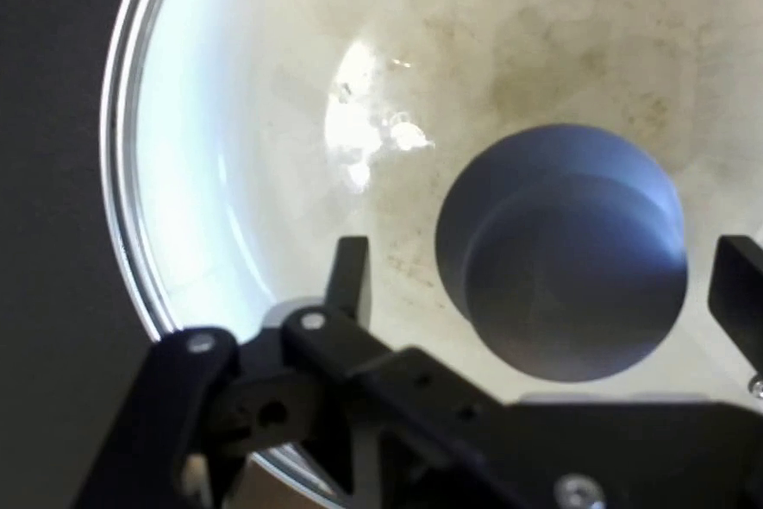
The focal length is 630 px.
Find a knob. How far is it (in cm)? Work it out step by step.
Location: (563, 258)
Edge pixels: (548, 126), (574, 382)
Size in pixels = sqrt((574 - 548)^2 + (382 - 126)^2) = 257 px
Real size ≈ 6.4 cm
Depth = focal length * real size / size in pixels = 630 * 6.4 / 257 = 15.7 cm
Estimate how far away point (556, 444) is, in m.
0.078
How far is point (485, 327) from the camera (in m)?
0.153
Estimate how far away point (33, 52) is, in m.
0.263
